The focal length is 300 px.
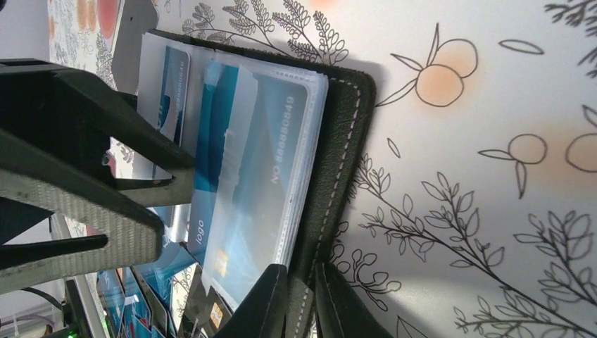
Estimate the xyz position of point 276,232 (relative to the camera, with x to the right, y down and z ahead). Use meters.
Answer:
(-0.008, 0.020, 0.098)

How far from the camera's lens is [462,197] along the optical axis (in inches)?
2.65

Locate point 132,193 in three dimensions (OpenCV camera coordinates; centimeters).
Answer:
(-7.8, 1.0, 14.0)

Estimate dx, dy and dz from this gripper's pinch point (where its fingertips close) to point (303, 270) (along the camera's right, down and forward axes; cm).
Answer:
(-0.1, -0.2, 0.1)

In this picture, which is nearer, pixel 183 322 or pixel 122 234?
pixel 122 234

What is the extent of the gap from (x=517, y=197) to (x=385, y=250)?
3.4cm

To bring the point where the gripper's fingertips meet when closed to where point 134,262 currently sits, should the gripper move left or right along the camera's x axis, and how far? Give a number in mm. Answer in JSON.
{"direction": "left", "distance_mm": 55}

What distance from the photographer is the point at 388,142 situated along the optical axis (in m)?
0.079

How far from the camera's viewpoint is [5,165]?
0.257 feet

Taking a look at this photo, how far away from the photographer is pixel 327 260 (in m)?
0.094

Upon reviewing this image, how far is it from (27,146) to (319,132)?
0.083 m

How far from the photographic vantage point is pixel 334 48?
88 mm

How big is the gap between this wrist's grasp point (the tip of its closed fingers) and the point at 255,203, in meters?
0.030

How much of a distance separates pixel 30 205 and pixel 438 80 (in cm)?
16.5

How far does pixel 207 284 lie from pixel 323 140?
0.088 m

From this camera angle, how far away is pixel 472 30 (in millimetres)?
63

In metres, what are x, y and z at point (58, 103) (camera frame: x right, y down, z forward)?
(-0.105, -0.030, 0.129)

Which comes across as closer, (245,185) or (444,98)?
(444,98)

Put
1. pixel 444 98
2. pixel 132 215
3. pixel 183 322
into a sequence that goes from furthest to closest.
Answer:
1. pixel 183 322
2. pixel 132 215
3. pixel 444 98

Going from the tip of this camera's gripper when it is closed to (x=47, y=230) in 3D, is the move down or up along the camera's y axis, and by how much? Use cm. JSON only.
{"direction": "down", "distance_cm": 8.1}

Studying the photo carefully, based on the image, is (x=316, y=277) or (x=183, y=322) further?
(x=183, y=322)

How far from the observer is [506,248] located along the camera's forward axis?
0.203ft

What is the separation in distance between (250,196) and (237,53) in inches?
2.18

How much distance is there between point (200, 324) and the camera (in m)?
0.161

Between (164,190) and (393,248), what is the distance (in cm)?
10.4

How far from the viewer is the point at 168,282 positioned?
19.1cm

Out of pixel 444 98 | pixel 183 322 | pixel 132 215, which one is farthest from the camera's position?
pixel 183 322
